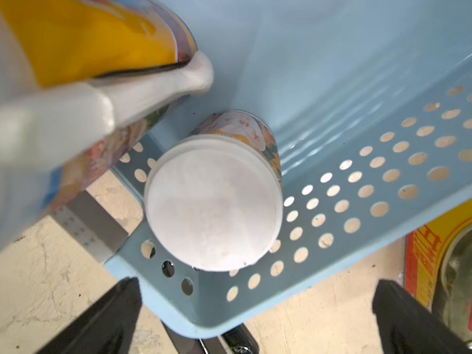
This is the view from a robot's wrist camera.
Q: lateral offset of the white-lidded can from the end effector's fingertips.
left 0.021 m
The basket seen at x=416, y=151 left of the gripper?
no
Would the jaws have to travel up or down in the wrist-cam image to be aimed directly at the basket?
up
What's the remaining forward stroke to the basket?
0.058 m
How far must I push the gripper forward so the fingertips line up with the white-lidded can?
0.027 m
